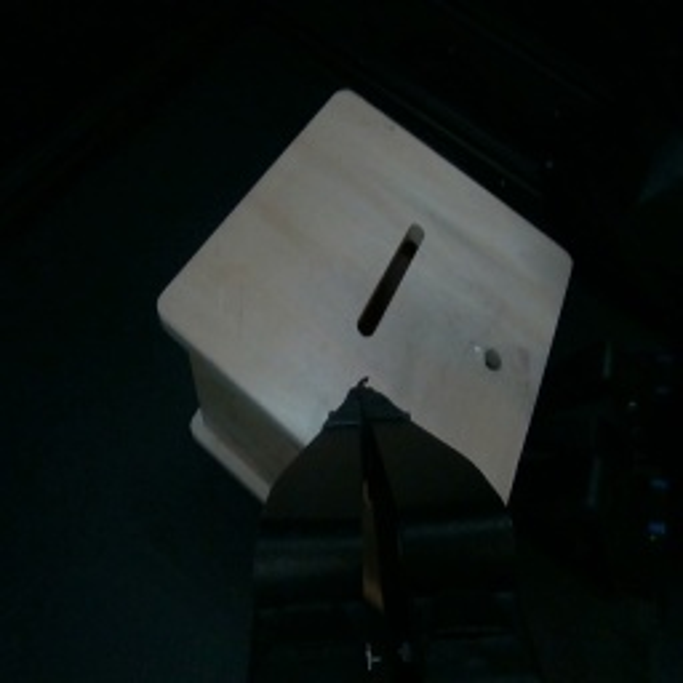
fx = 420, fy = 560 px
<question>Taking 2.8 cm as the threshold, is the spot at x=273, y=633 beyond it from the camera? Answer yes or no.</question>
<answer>Yes.</answer>
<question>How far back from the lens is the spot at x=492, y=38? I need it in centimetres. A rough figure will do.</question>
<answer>45 cm.</answer>
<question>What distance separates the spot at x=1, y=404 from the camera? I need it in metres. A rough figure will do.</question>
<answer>0.25 m.</answer>
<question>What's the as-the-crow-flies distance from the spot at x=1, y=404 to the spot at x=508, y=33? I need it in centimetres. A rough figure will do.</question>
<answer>52 cm.</answer>
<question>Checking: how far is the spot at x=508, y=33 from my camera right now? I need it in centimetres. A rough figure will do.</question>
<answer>45 cm.</answer>
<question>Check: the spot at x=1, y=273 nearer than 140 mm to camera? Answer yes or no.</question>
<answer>No.</answer>
